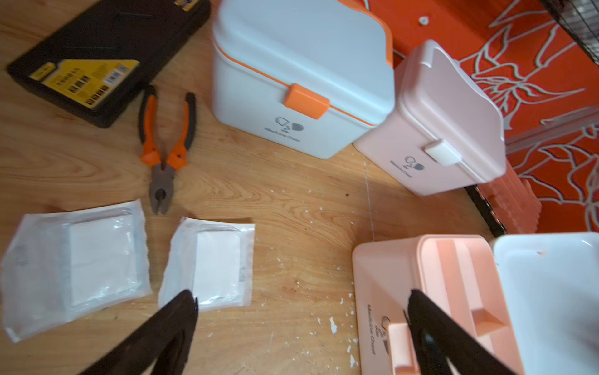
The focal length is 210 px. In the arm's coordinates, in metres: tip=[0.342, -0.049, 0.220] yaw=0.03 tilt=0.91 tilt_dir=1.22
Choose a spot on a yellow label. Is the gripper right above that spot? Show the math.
Yellow label: pixel (94, 76)
Going straight down, the gripper lands at: (235, 278)
Gap right in the picture ≈ -0.182 m
Gap up in the picture ≈ 0.205 m
Picture right, in the arm's axes = (cos(yaw), sin(yaw)) = (cos(0.03), sin(0.03)) = (1.000, 0.030)
Picture up, in the arm's axes = (-sin(yaw), cos(yaw)) = (-0.030, 1.000)
Move = gap right * picture right + gap up * picture up = -0.182 * (1.000, 0.030) + 0.205 * (-0.030, 1.000) = (-0.188, 0.200) m
New position = tip + move = (0.342, -0.049) + (-0.188, 0.200) = (0.154, 0.151) m
Distance to move = sqrt((-0.188)^2 + 0.200^2) = 0.274 m
Lined up (within 0.02 m)? 0.274 >= 0.02, so no
